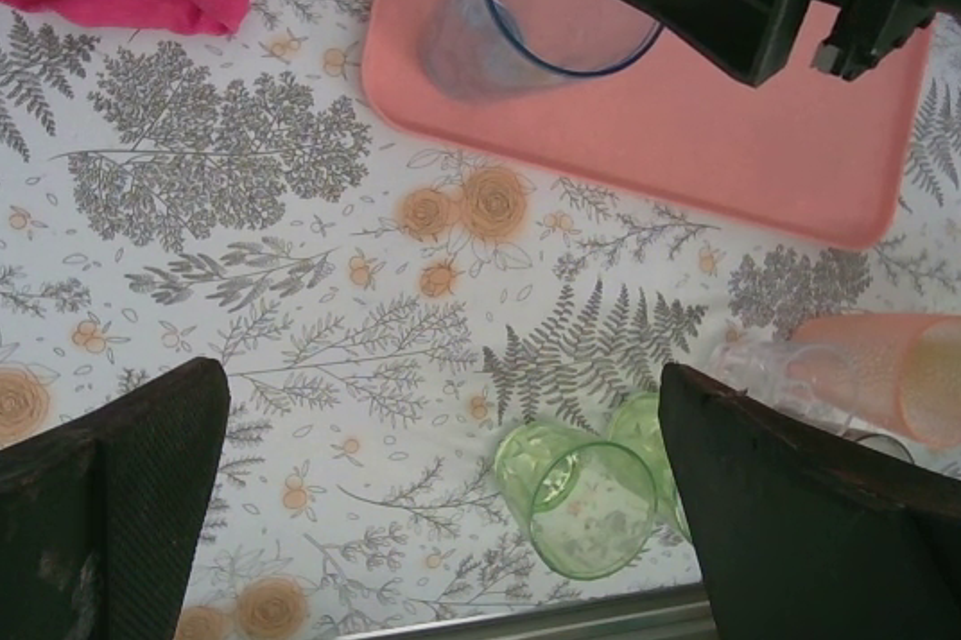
Which side should I shove the salmon-pink tray near column 802, row 155 from, right or left, so it slides out of the frame across the more distant side edge?
Answer:
Right
If you push the green-rimmed tumbler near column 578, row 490 sideways from its right side, as seen from the camera, does it move away from the gripper or toward the gripper?
Answer:
Toward the gripper
